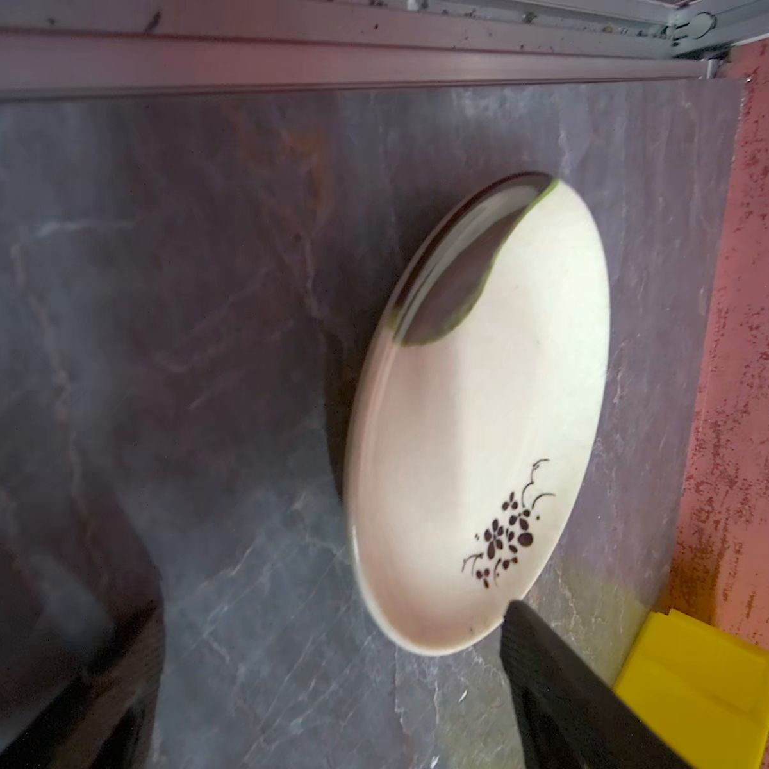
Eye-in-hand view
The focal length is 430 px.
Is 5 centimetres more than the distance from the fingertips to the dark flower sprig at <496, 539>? no
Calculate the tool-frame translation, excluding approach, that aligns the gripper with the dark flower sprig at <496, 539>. right by 6.9 centimetres / down by 5.0 centimetres
